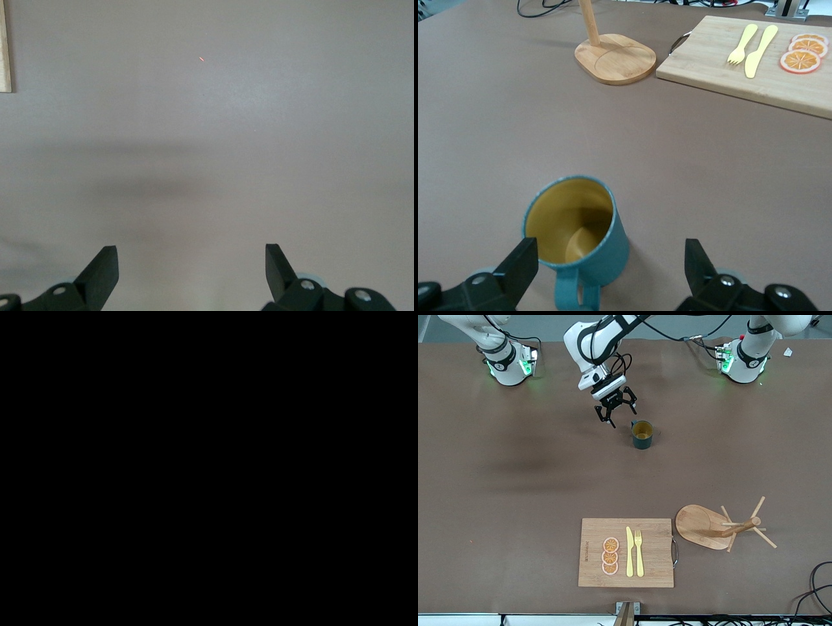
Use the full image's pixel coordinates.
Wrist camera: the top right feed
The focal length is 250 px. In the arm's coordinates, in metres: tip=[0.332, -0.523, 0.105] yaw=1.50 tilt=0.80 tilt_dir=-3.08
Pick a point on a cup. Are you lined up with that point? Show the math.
Cup: pixel (580, 227)
Where the gripper would land, going straight down: (634, 294)
Gap right in the picture ≈ -0.062 m
Gap up in the picture ≈ 0.074 m
Picture right, in the arm's axes = (cos(yaw), sin(yaw)) = (cos(1.50), sin(1.50)) = (0.071, 0.997)
Picture up, in the arm's axes = (-sin(yaw), cos(yaw)) = (-0.997, 0.071)
Move = gap right × picture right + gap up × picture up = -0.062 × (0.071, 0.997) + 0.074 × (-0.997, 0.071) = (-0.078, -0.057) m
Goal = tip + move = (0.332, -0.523) + (-0.078, -0.057) = (0.254, -0.580) m
Distance to move = √((-0.078)² + (-0.057)²) = 0.097 m
Lined up (within 0.02 m)? 0.097 ≥ 0.02, so no
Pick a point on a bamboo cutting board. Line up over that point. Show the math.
Bamboo cutting board: pixel (709, 58)
Where the gripper would land, going straight down: (634, 294)
Gap right in the picture ≈ 0.157 m
Gap up in the picture ≈ 0.381 m
Picture right, in the arm's axes = (cos(yaw), sin(yaw)) = (cos(1.50), sin(1.50)) = (0.071, 0.997)
Picture up, in the arm's axes = (-sin(yaw), cos(yaw)) = (-0.997, 0.071)
Move = gap right × picture right + gap up × picture up = 0.157 × (0.071, 0.997) + 0.381 × (-0.997, 0.071) = (-0.369, 0.184) m
Goal = tip + move = (0.332, -0.523) + (-0.369, 0.184) = (-0.037, -0.339) m
Distance to move = √((-0.369)² + 0.184²) = 0.412 m
Already lined up (within 0.02 m)? 0.412 ≥ 0.02, so no
